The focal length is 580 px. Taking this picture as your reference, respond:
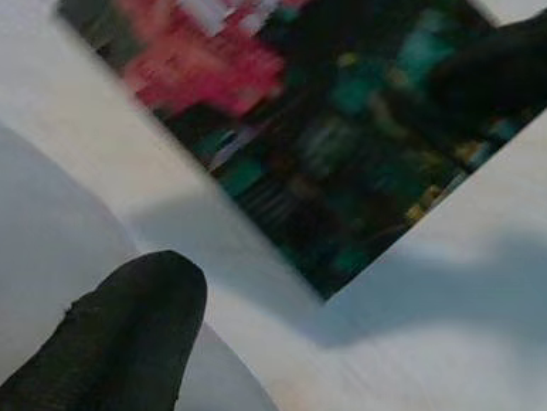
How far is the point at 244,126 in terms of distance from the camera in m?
0.28

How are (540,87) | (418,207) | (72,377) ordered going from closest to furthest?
(72,377) → (540,87) → (418,207)

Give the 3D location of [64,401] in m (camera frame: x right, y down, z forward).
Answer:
(-0.022, 0.021, 0.063)

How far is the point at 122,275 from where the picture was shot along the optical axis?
0.09 m

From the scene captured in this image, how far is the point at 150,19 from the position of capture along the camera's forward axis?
0.28 m

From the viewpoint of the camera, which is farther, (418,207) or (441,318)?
(441,318)

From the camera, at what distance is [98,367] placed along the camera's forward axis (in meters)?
0.07

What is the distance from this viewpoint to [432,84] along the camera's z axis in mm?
234

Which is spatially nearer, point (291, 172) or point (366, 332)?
point (291, 172)

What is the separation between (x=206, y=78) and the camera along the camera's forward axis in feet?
0.92

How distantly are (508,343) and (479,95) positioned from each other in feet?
0.48

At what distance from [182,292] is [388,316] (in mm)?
247

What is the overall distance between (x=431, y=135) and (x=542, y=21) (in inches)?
2.41

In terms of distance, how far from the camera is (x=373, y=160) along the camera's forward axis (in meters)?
0.25

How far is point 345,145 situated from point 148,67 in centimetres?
10.6

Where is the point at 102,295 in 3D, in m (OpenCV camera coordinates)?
(-0.024, 0.013, 0.084)

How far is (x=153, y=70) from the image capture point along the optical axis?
290 millimetres

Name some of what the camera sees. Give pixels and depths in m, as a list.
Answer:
- book (302, 71): 0.257 m
